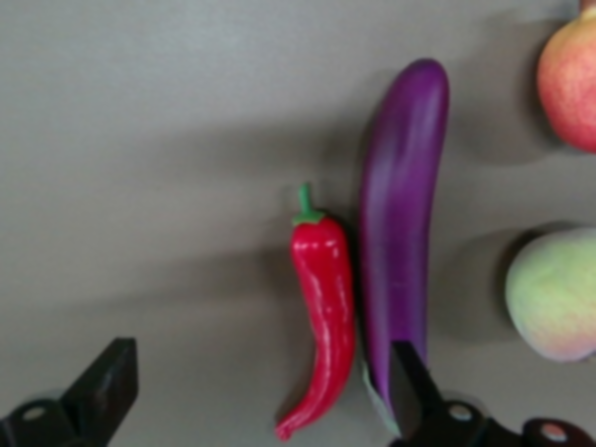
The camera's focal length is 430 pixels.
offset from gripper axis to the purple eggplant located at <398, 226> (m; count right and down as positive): (0.066, -0.036)
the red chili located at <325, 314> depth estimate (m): 0.247
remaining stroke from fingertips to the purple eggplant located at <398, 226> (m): 0.063
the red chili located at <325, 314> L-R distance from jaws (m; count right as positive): 0.030
